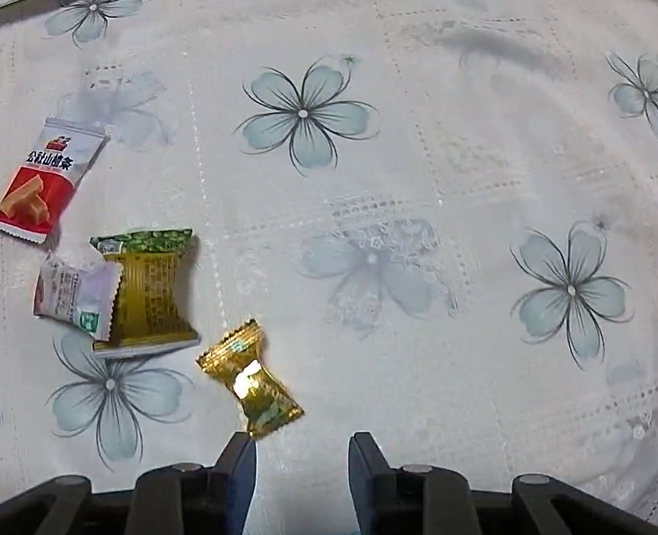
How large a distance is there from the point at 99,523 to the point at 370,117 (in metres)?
0.272

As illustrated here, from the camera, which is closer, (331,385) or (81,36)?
(331,385)

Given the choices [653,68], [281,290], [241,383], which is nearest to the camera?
[241,383]

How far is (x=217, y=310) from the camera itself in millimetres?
268

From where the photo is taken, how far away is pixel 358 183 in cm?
29.2

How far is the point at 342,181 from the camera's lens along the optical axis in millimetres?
292

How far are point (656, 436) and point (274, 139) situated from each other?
0.894 feet

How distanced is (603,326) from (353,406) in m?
0.149

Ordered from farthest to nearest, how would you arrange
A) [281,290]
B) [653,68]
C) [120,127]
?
1. [653,68]
2. [120,127]
3. [281,290]

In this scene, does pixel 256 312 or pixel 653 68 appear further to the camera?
pixel 653 68

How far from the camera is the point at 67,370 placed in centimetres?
25.4

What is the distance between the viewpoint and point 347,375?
26.1 centimetres

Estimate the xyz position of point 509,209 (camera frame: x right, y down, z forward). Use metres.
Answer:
(0.103, -0.034, 0.291)

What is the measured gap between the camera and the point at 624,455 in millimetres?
251

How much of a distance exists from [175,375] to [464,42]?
274mm

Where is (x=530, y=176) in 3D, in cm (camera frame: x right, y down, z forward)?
(11.9, -5.6, 29.9)

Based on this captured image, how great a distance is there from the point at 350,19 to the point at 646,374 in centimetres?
28.7

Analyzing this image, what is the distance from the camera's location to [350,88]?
0.312 m

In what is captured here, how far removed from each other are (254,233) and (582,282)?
185 mm

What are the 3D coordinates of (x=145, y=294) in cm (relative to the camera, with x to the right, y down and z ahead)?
(-8.6, 1.2, 24.1)

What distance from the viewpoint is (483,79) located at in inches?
12.57

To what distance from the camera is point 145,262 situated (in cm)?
24.4

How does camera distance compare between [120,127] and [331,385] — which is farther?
[120,127]
